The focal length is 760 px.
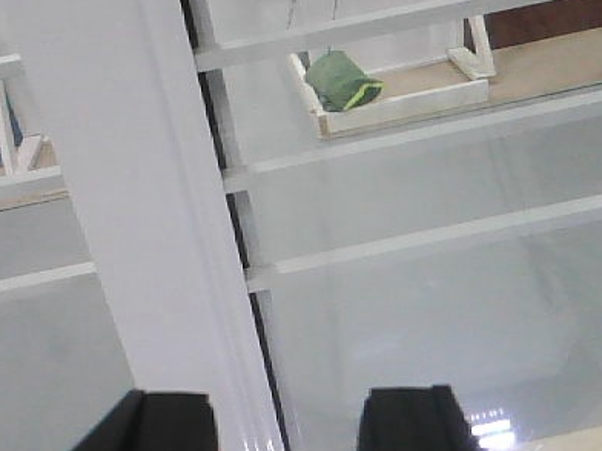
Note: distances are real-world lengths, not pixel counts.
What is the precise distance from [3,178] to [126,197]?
9.5cm

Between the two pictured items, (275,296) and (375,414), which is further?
(275,296)

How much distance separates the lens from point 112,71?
363 mm

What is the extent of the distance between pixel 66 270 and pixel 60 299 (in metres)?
0.021

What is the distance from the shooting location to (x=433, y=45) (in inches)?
15.30

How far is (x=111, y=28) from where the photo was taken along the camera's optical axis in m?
0.353

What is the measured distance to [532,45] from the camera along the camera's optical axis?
39.7 centimetres

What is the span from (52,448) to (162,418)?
0.453 metres

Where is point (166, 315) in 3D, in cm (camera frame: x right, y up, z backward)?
(-7.6, -5.1, -42.8)

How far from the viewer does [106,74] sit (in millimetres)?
363

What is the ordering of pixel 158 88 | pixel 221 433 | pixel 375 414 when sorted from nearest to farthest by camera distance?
1. pixel 375 414
2. pixel 158 88
3. pixel 221 433

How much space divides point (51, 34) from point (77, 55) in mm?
14

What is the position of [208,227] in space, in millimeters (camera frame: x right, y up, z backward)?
(-50, -1, -407)

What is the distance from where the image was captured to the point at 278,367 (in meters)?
0.477

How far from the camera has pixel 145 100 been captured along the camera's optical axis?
0.371 meters

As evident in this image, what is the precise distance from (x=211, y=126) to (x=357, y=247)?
0.109 meters

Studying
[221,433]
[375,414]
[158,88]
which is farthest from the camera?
[221,433]

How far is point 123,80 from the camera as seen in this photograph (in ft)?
1.199

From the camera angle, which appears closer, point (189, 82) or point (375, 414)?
point (375, 414)

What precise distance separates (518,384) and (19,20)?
37.5 centimetres

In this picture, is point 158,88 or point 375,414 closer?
point 375,414

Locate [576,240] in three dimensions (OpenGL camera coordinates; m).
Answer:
(0.159, -0.009, -0.443)

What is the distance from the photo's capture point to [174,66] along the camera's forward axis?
1.201 feet
